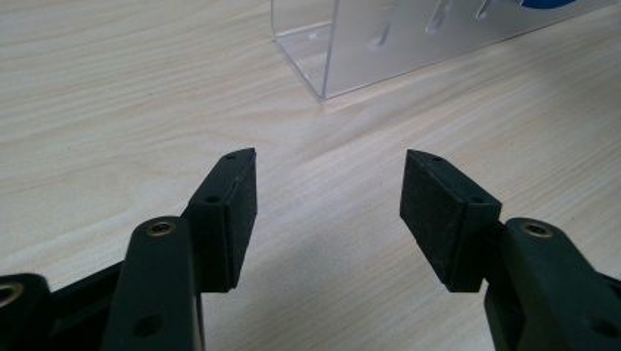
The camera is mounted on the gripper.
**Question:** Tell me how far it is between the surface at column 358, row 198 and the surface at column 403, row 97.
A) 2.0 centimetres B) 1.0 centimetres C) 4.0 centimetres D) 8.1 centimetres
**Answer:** D

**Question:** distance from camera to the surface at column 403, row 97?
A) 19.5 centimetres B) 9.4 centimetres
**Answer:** A

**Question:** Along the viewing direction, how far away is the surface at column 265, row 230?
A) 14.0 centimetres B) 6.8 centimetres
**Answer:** A

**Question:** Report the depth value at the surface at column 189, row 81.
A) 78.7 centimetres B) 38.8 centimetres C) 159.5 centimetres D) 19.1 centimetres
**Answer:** D

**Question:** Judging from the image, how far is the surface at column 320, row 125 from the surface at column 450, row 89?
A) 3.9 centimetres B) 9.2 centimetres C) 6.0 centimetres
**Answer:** B

